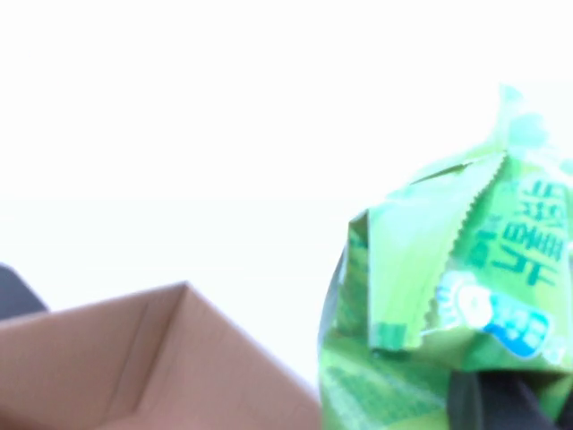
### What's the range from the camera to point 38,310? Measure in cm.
55.7 cm.

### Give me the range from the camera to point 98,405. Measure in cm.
47.2 cm.

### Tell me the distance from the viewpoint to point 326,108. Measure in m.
0.602 m.

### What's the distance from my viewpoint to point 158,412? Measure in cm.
46.7 cm.

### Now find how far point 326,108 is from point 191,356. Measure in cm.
31.1 cm.

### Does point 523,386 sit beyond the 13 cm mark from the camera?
No.

